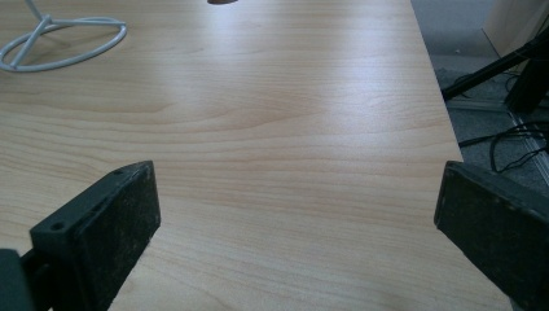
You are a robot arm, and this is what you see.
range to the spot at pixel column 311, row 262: 5 inches
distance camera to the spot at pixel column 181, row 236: 6 inches
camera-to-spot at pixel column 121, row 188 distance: 3 inches
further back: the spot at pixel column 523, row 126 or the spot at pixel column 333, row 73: The spot at pixel column 523, row 126
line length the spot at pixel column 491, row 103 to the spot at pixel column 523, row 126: 7 inches
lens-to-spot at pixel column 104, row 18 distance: 14 inches
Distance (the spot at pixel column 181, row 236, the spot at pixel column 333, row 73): 7 inches
